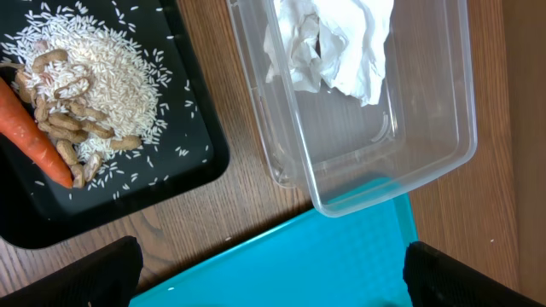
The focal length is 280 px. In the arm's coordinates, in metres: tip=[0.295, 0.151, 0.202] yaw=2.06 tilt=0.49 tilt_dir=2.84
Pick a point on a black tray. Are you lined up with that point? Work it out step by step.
Black tray: at (44, 217)
Where the gripper would land: (202, 163)
Offset right in the picture ≈ -0.141 m
Offset up in the picture ≈ -0.044 m
Picture right, in the arm's axes = (cos(yaw), sin(yaw)) = (cos(2.06), sin(2.06)) = (-0.470, 0.883)
Picture up, in the arm's axes = (-sin(yaw), cos(yaw)) = (-0.883, -0.470)
Move = offset right × picture right + offset up × picture up = -0.141 × (-0.470, 0.883) + (-0.044) × (-0.883, -0.470) = (0.105, -0.104) m
Goal = tip + move = (0.295, 0.151) + (0.105, -0.104) = (0.400, 0.047) m
Distance to move = √(0.105² + (-0.104)²) = 0.148 m
Lined up (within 0.02 m)? 0.148 ≥ 0.02, so no
